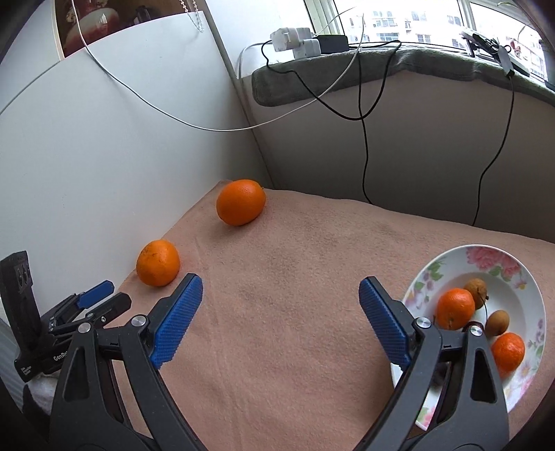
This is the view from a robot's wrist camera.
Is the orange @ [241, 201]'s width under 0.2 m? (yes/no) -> yes
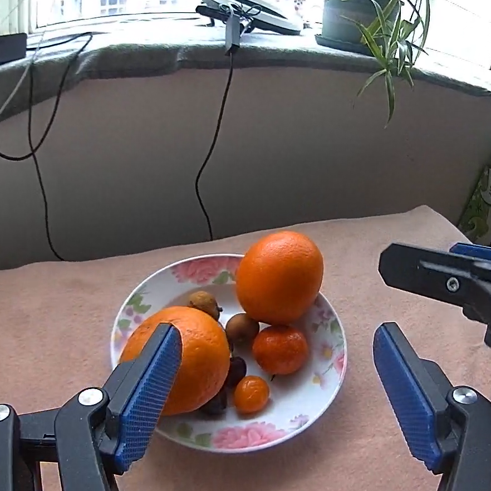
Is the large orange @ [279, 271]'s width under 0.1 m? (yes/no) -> yes
